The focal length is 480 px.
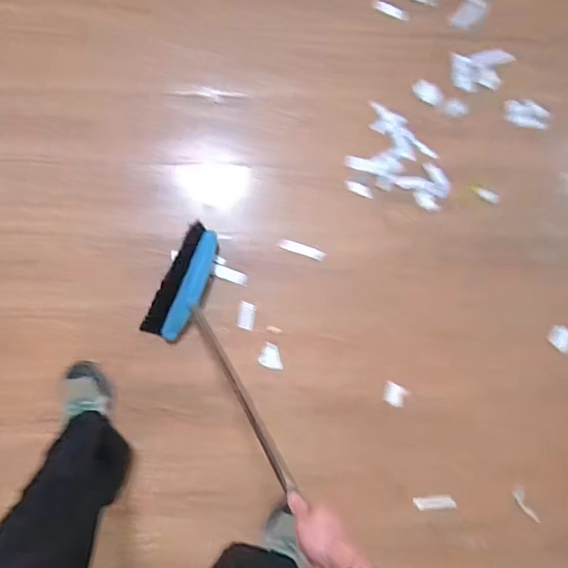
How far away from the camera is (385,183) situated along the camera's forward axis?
1.151m

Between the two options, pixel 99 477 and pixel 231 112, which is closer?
pixel 99 477

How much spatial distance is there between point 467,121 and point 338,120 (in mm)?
348

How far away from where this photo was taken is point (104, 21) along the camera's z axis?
41.96 inches

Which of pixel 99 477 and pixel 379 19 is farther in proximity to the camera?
pixel 379 19

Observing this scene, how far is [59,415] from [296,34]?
98.8cm

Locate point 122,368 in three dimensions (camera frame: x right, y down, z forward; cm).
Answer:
(-36.4, 19.1, 109.1)

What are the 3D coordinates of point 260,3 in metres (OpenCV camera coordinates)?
(-0.052, -0.622, 1.075)

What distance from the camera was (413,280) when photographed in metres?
1.172

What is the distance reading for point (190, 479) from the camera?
1.074m

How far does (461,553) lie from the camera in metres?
1.177

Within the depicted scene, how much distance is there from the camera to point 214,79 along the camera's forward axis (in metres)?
1.114

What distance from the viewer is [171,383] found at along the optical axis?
1.105m

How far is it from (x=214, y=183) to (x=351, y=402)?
1.959ft

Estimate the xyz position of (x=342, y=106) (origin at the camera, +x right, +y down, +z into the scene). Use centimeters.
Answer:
(13.5, -41.1, 112.1)

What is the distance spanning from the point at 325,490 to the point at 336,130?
2.688ft

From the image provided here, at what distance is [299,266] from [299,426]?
36.5 cm

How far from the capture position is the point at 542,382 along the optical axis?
122.2 centimetres

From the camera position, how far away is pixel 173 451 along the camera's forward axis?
108.7cm

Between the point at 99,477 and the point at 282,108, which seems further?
the point at 282,108

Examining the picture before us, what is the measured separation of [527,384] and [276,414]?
63.9 cm
